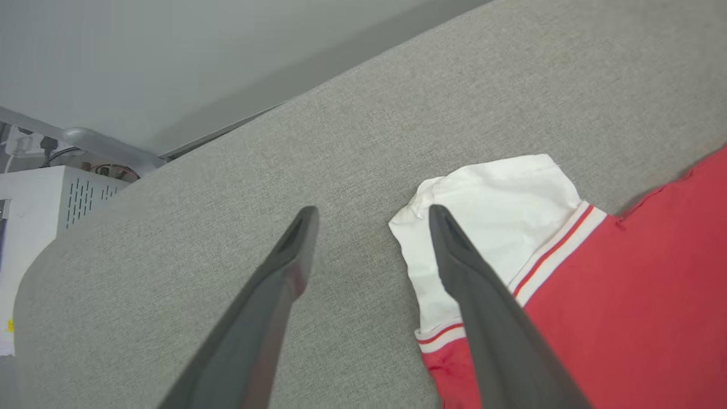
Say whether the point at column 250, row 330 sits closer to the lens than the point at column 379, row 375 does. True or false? true
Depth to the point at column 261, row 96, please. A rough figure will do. 47 centimetres
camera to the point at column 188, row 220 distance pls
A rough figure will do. 22 centimetres
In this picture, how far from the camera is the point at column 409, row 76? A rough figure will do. 23 centimetres
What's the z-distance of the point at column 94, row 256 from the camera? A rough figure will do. 22 centimetres
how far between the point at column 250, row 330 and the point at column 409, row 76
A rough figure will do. 22 centimetres
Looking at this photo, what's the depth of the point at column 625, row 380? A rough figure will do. 16 centimetres
